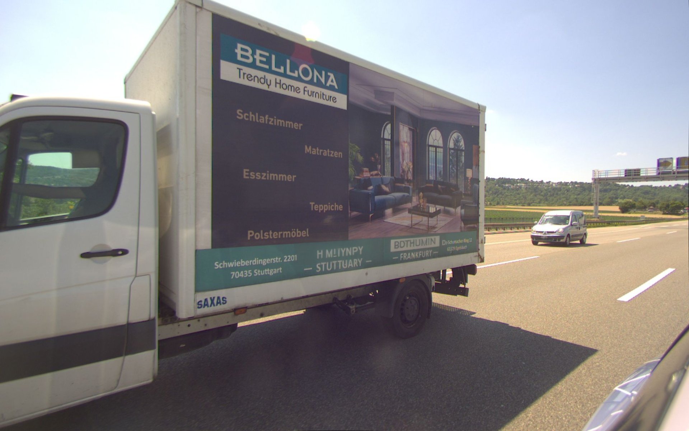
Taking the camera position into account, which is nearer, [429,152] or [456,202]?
[429,152]

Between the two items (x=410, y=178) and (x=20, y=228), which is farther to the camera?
(x=410, y=178)

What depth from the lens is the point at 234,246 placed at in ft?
10.0

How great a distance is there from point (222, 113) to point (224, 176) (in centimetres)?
56

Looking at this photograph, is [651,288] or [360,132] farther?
[651,288]

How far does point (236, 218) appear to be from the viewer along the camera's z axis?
2913 millimetres

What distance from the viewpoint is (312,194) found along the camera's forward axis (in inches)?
126

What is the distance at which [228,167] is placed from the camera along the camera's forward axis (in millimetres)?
3166

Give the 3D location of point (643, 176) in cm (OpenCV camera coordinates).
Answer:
(4143, -461, 4855)

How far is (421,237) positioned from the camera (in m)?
4.22

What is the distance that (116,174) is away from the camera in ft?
7.72

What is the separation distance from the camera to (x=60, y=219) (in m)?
2.19

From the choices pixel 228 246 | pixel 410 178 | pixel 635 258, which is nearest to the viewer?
pixel 228 246

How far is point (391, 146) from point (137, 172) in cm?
246

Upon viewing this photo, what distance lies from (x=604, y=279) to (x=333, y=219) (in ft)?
26.0

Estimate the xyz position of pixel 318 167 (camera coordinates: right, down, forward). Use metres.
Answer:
(-0.20, -0.39, 3.25)

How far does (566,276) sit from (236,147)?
8744 millimetres

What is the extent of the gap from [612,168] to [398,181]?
61037 millimetres

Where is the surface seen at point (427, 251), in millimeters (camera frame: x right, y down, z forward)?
(1050, 459, 4277)

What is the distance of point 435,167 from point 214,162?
8.83 ft

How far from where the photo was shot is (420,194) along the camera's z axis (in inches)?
166

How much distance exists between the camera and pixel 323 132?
10.7 feet

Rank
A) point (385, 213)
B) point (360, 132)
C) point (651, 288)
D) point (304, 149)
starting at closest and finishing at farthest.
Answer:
1. point (304, 149)
2. point (360, 132)
3. point (385, 213)
4. point (651, 288)
